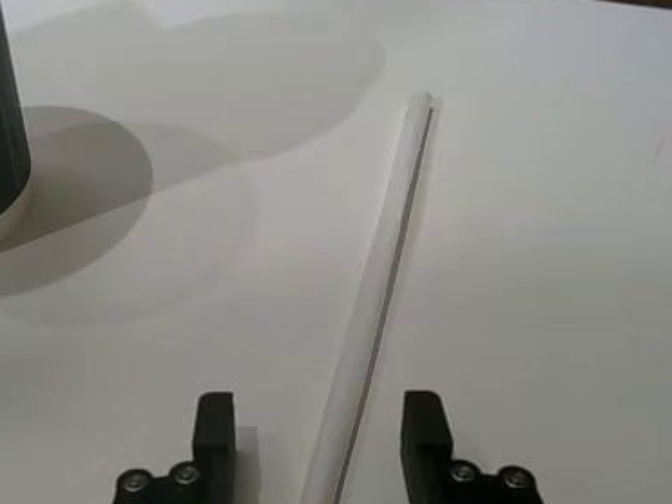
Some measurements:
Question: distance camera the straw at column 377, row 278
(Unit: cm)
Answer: The straw at column 377, row 278 lies at roughly 22.0cm from the camera.

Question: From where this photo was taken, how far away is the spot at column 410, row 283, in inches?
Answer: The z-distance from the camera to the spot at column 410, row 283 is 8.8in.

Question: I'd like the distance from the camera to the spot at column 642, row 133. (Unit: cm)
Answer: Measured from the camera, the spot at column 642, row 133 is 28.3cm away.

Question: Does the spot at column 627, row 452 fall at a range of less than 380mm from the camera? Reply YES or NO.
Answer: YES

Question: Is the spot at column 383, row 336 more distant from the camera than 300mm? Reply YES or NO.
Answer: NO

